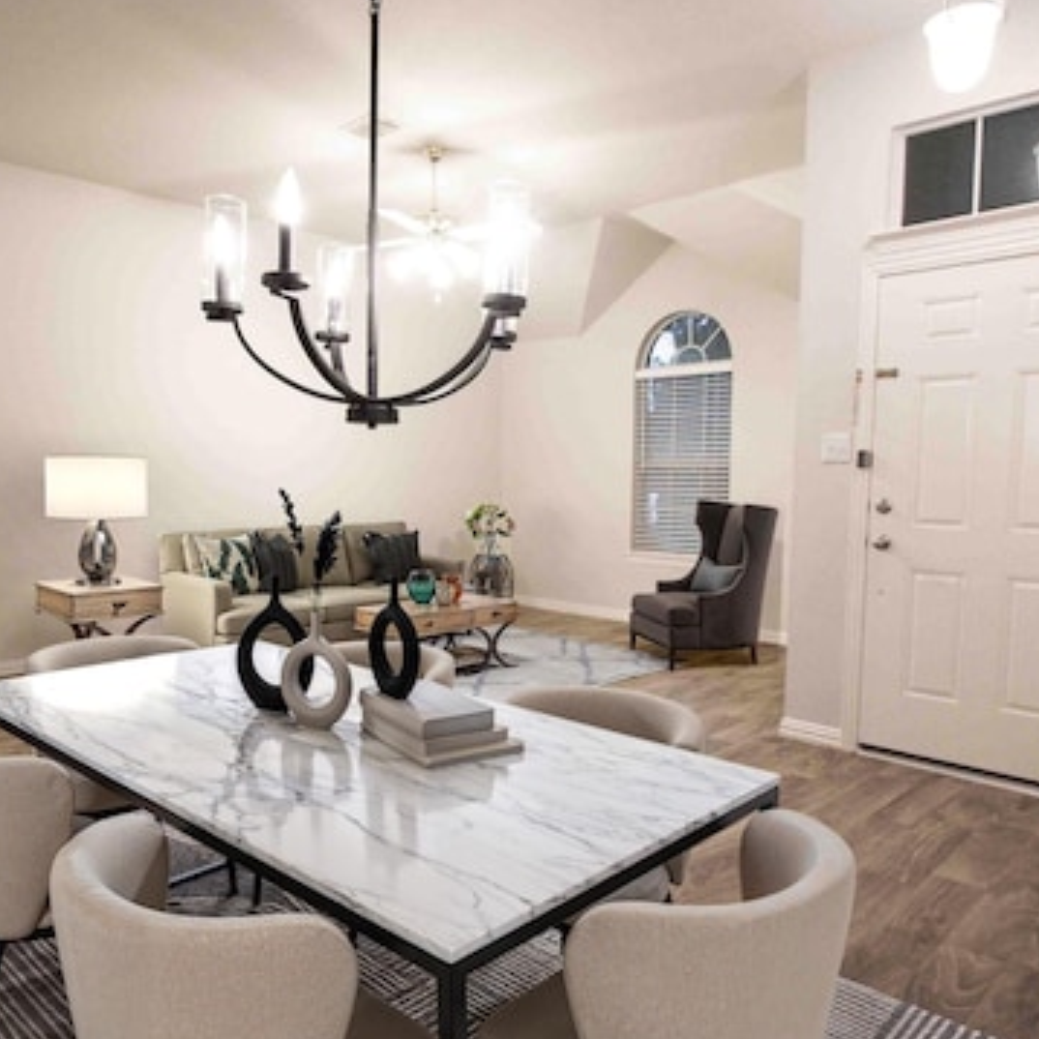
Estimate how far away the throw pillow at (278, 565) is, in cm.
558.2
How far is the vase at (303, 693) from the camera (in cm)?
186.1
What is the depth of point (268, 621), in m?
1.989
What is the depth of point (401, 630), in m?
1.815
